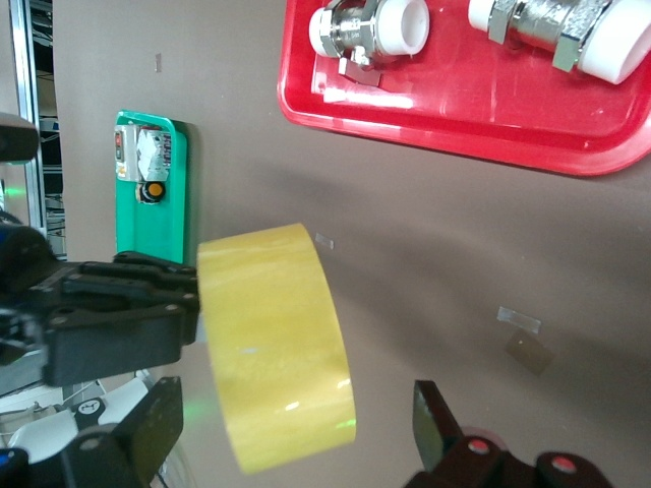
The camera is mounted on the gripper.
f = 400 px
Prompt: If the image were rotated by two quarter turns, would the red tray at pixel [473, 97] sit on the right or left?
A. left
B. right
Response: A

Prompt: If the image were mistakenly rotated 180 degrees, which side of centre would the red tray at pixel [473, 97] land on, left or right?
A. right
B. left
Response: B

